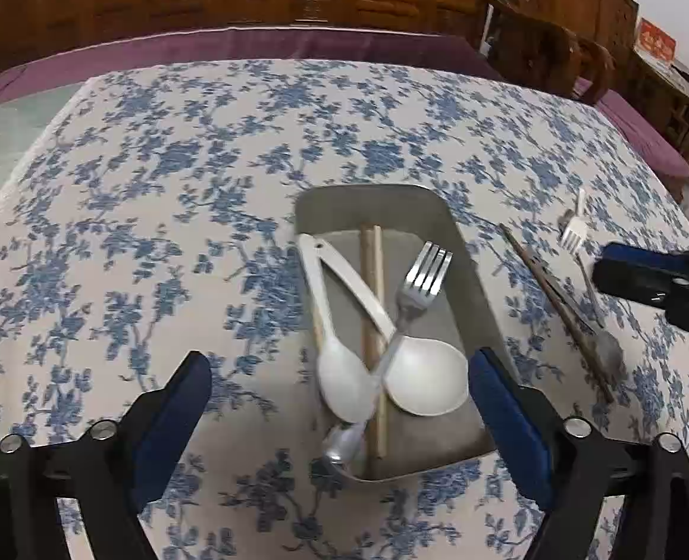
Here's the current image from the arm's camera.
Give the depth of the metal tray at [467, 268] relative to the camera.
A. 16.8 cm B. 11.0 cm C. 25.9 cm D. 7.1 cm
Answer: C
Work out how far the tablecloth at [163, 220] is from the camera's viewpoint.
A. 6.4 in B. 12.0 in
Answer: B
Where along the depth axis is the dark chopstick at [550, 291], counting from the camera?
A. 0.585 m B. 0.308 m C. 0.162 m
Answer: B
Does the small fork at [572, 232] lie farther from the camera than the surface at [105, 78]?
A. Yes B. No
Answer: B
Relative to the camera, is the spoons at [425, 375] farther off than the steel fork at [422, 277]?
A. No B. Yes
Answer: A
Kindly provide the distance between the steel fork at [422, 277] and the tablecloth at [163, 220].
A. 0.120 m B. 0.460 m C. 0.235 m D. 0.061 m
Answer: C
